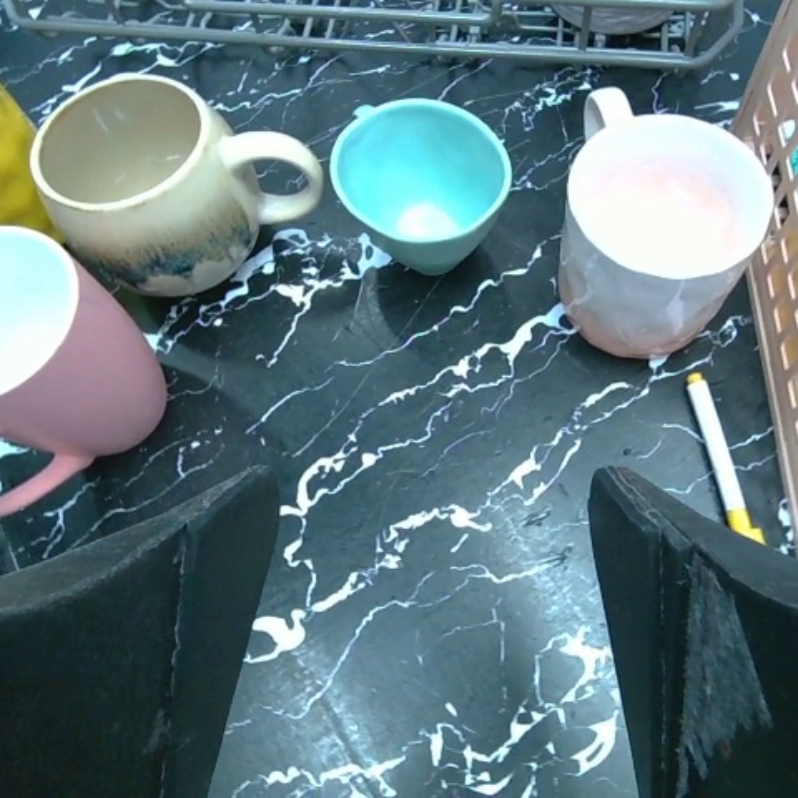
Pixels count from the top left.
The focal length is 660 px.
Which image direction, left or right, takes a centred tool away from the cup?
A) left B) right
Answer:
B) right
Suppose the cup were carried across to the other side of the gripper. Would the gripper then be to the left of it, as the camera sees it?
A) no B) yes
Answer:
B) yes
